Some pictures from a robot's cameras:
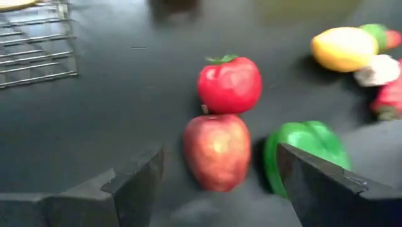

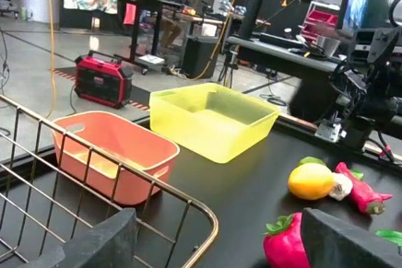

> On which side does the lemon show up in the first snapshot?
right
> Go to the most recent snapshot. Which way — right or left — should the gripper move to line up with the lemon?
right
